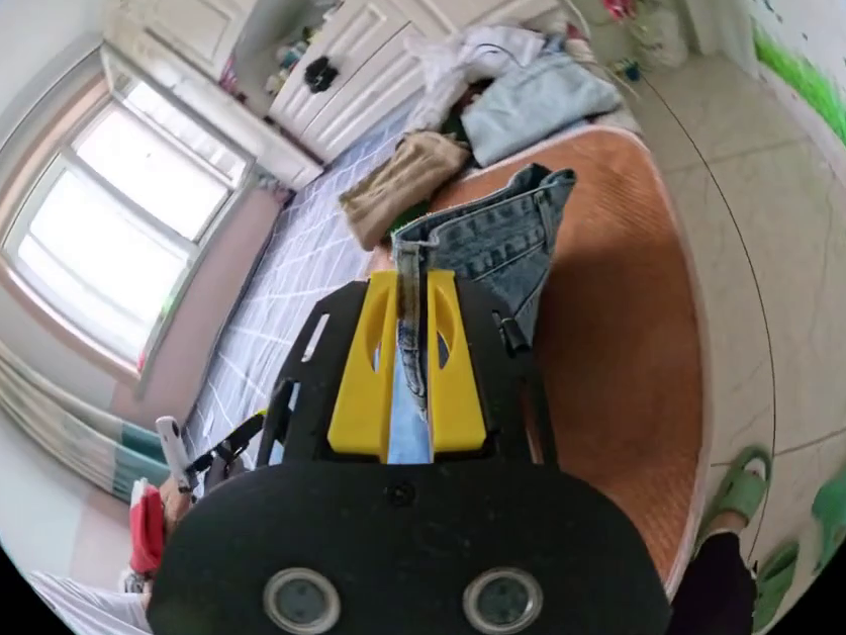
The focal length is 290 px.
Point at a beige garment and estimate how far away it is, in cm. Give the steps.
Location: (420, 163)
Edges: (351, 227), (449, 137)
Size in pixels = sqrt((449 - 351)^2 + (227 - 137)^2) = 133 px
True size: about 36.2 cm
Distance = focal length * true size / size in pixels = 290 * 36.2 / 133 = 78.9 cm
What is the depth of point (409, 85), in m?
1.203
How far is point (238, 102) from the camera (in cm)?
137.1
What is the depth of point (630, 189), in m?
0.361
